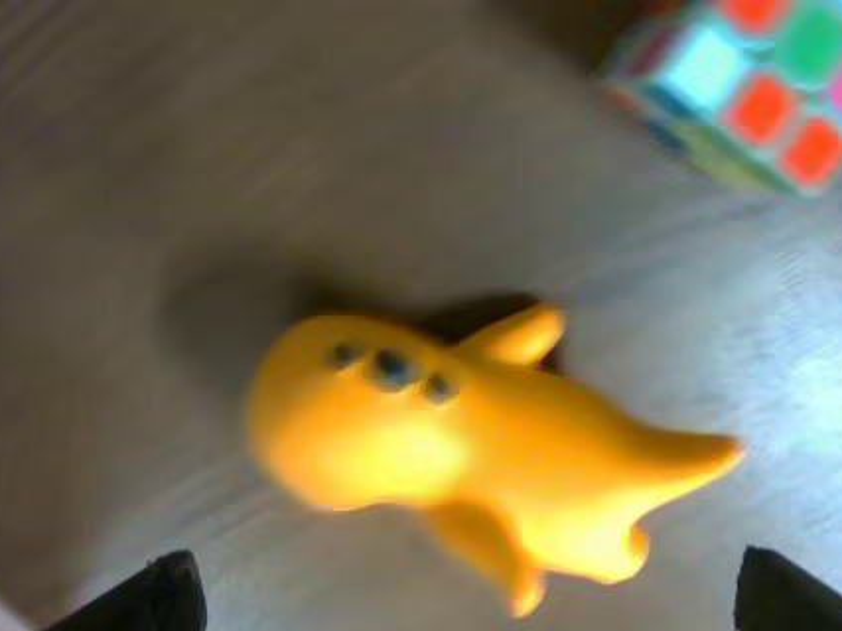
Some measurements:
If you slide a card upward over the picture from the bottom, which of the multicoloured cube at (x=760, y=81) or the orange-and-blue toy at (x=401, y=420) disappears later? the multicoloured cube
After a quarter turn to the left, which edge would the multicoloured cube at (x=760, y=81) be closer to, the bottom or top? top
After a horizontal flip of the picture, which one should I tell a viewer is the leftmost, the orange-and-blue toy or the multicoloured cube at (x=760, y=81)? the multicoloured cube
